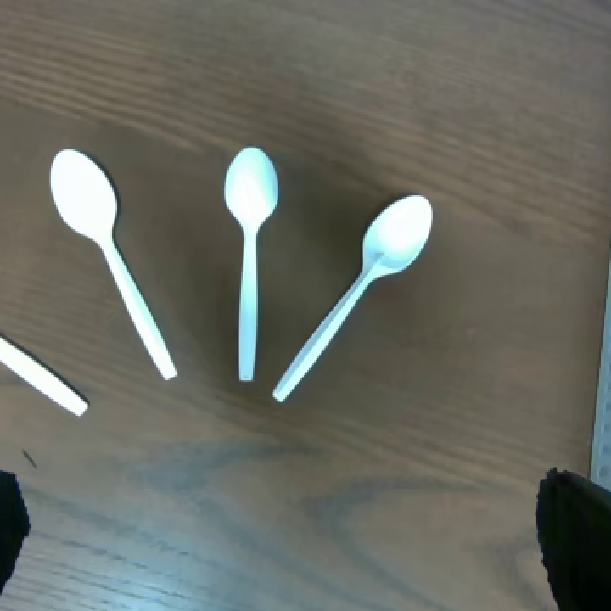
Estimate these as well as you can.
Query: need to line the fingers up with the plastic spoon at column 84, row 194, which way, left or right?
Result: Left.
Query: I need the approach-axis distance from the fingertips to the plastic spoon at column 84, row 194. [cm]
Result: 28.9 cm.
